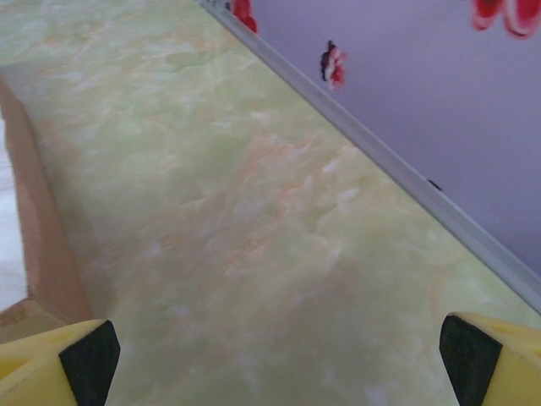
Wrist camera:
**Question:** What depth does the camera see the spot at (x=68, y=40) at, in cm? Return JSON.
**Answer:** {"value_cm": 30.1}

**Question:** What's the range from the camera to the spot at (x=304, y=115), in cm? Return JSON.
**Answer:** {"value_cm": 25.8}

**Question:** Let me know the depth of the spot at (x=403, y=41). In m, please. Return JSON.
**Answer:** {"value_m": 0.251}

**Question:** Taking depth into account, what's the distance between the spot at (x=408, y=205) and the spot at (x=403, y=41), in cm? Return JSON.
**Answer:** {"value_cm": 13.3}

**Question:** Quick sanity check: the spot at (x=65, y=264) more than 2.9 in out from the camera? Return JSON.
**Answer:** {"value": true}

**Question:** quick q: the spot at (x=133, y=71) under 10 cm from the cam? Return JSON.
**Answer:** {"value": false}

